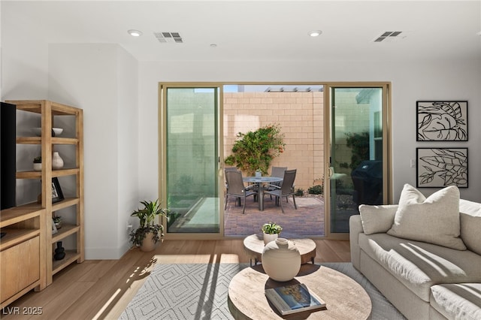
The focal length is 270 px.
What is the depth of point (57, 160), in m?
2.852
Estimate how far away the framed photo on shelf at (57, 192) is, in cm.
292.2
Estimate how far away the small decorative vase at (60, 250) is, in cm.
289.8
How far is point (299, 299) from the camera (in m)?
1.539
